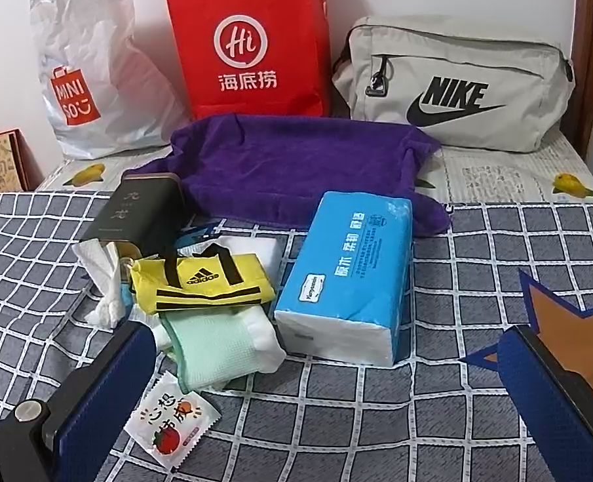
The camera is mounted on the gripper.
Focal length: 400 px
Operator: Which is nearest the camera out of the spot at pixel x=124, y=393 and the spot at pixel x=410, y=103? Tell me briefly.
Robot: The spot at pixel x=124, y=393.
Operator: the depth at the spot at pixel x=550, y=277, in centimetres? Tell me briefly.
Robot: Somewhere near 34.3 centimeters.
Operator: camera to the spot at pixel x=570, y=213 distance pls
Give it in centimetres. Answer in a sentence.
Robot: It's 38.2 centimeters away.
Operator: How much more distant from the viewpoint is the spot at pixel x=15, y=351 than the spot at pixel x=219, y=436, in centimetres? Answer in a sentence.
Robot: That's about 6.5 centimeters.
Operator: How far from the camera would you say the spot at pixel x=270, y=341 is, in centimetres? Answer in a sentence.
Robot: It's about 28.1 centimeters away.
Operator: How far is the spot at pixel x=570, y=213 located from the spot at pixel x=219, y=436, in centimetres? Tell me briefly.
Robot: Just about 42.1 centimeters.
